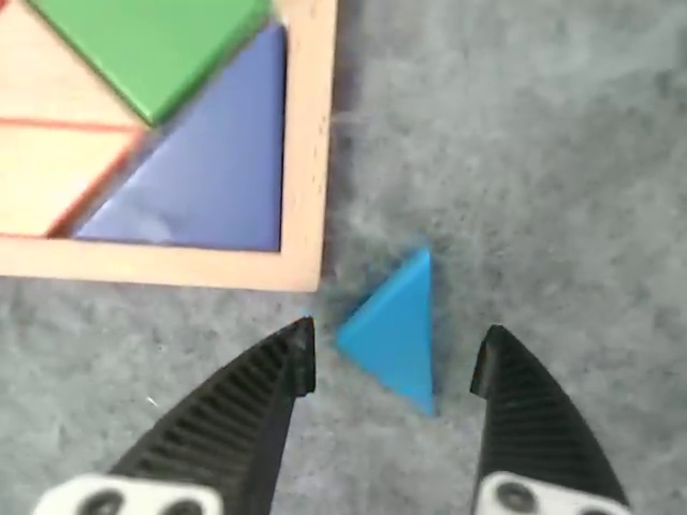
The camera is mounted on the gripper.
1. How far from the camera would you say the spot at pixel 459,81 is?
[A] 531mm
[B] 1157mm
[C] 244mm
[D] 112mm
D
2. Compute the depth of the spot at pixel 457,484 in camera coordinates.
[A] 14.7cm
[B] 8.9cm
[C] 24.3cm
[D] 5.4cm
A
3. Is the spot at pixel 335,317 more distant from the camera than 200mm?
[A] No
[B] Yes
A
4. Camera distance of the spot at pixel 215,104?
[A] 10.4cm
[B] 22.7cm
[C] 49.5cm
A
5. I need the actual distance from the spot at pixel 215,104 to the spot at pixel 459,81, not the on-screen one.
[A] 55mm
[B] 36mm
A
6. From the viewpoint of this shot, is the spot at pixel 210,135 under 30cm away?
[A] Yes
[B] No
A
